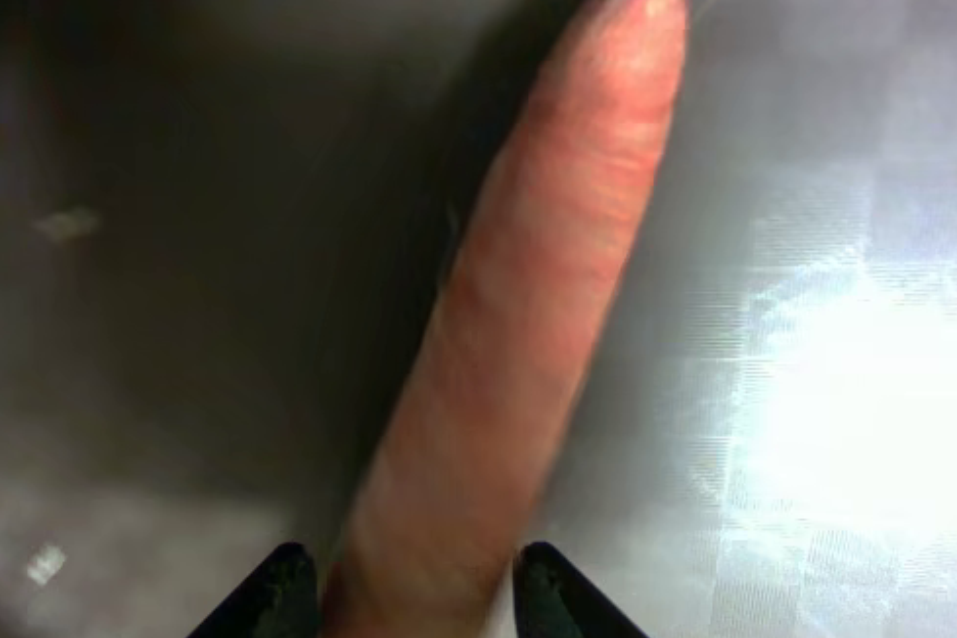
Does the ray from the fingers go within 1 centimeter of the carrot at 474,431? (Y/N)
N.
